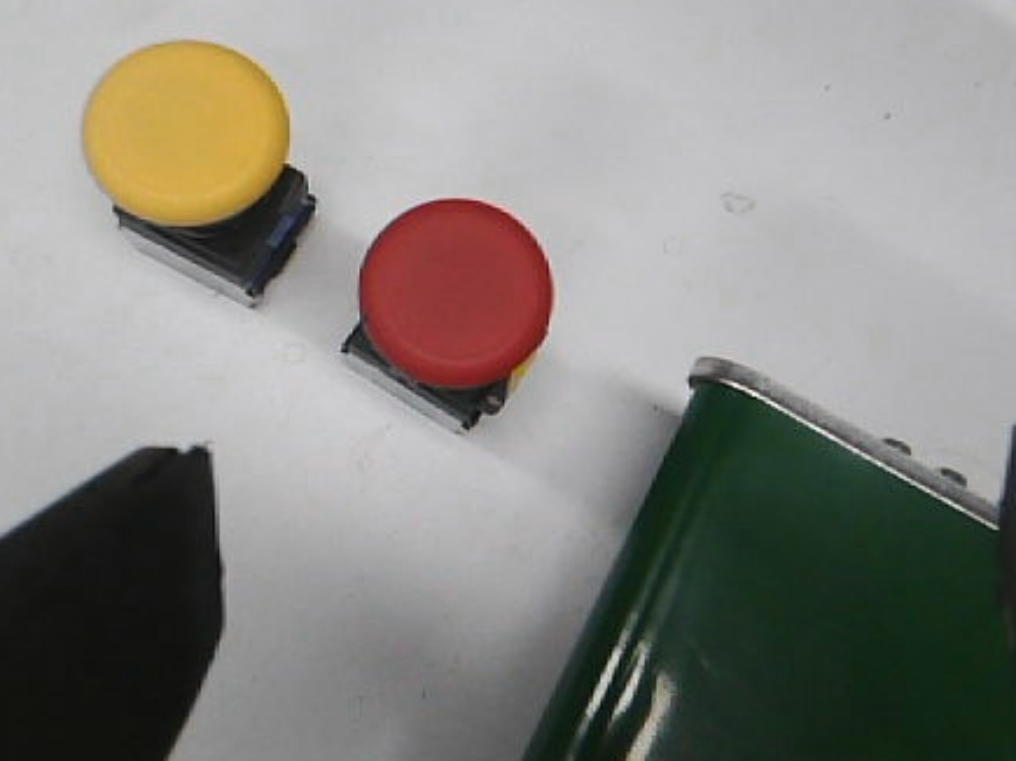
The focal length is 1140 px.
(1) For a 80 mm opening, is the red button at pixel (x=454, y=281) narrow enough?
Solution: Yes.
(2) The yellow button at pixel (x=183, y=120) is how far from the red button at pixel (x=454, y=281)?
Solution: Around 60 mm.
